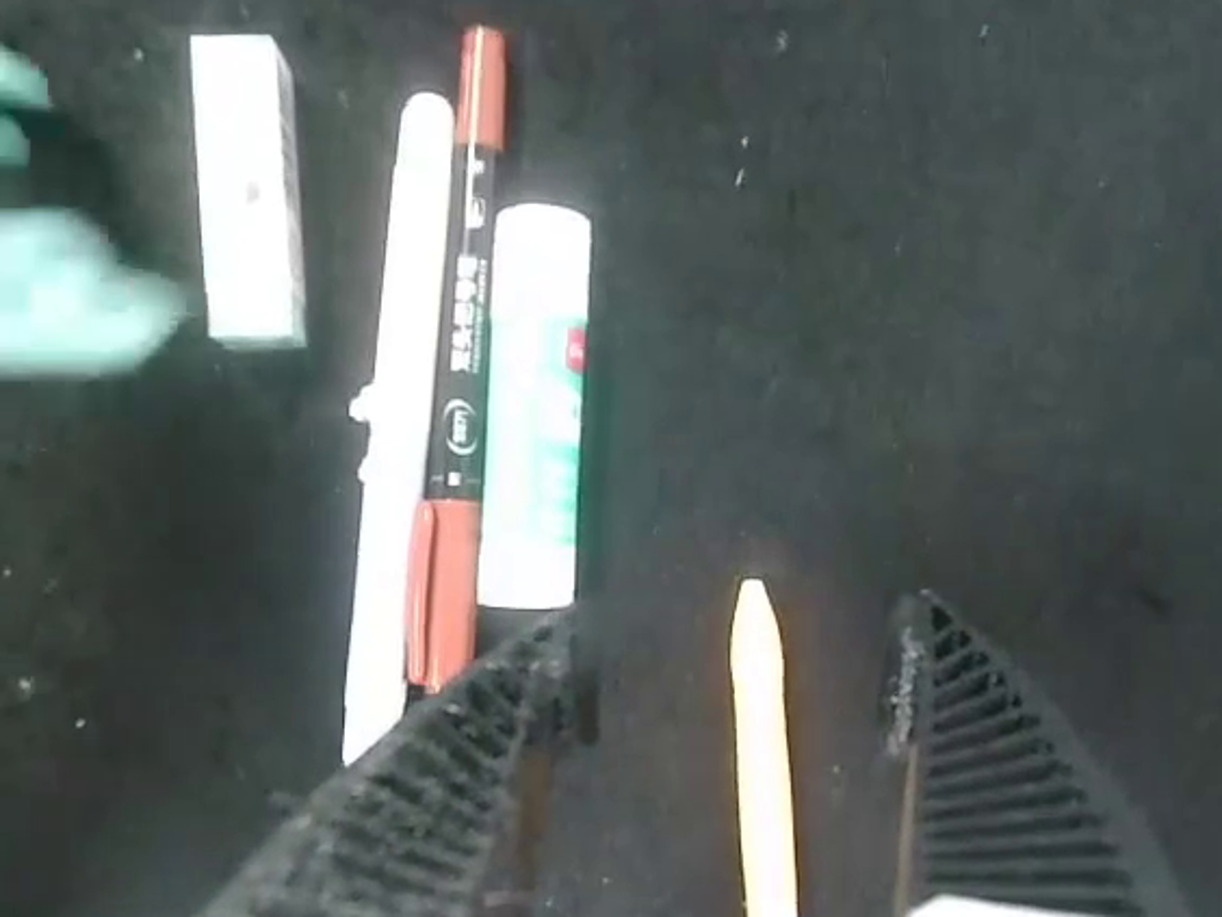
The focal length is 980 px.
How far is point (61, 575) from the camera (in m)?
0.203
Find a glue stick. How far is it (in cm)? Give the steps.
Pixel: (527, 564)
Endpoints: (525, 607), (544, 204)
Span in pixels = sqrt((544 - 525)^2 + (607 - 204)^2) = 403 px
True span: about 8.1 cm
Depth = focal length * true span / span in pixels = 980 * 8.1 / 403 = 19.7 cm
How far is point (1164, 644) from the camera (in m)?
0.226
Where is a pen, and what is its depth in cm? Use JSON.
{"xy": [440, 612], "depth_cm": 19.8}
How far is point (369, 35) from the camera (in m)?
0.214
